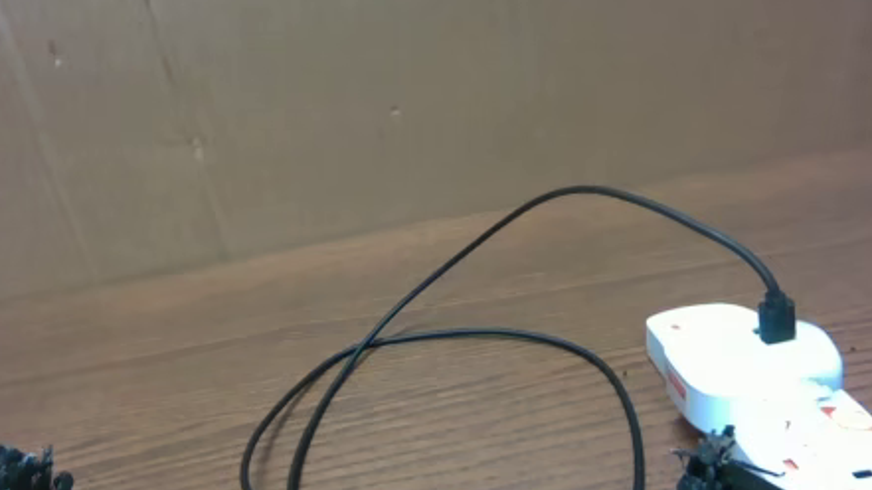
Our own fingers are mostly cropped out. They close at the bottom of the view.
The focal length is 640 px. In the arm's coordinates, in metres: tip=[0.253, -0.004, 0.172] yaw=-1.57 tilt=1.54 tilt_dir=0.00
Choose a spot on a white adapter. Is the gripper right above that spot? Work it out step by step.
White adapter: at (726, 372)
Where the gripper would land: below the image
Gap right in the image ~ 0.138 m
Gap up in the image ~ 0.166 m
Image right, in the arm's axes = (cos(yaw), sin(yaw)) = (cos(-1.57), sin(-1.57)) = (0.001, -1.000)
Image up, in the arm's axes = (-sin(yaw), cos(yaw)) = (1.000, 0.001)
Move = gap right * image right + gap up * image up = 0.138 * (0.001, -1.000) + 0.166 * (1.000, 0.001) = (0.166, -0.138) m
New position = tip + move = (0.253, -0.004) + (0.166, -0.138) = (0.419, -0.142) m
Distance to move = sqrt(0.166**2 + (-0.138)**2) = 0.216 m
Lined up (within 0.02 m)? 0.216 >= 0.02, so no
